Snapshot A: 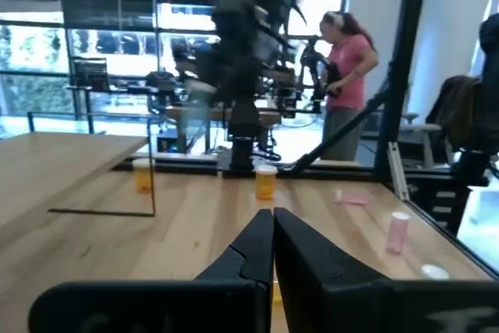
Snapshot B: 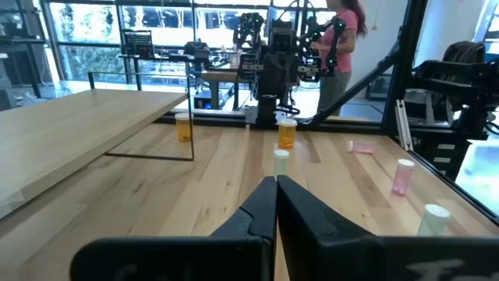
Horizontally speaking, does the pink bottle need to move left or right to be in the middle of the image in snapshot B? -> Left
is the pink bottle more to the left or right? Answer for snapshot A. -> Right
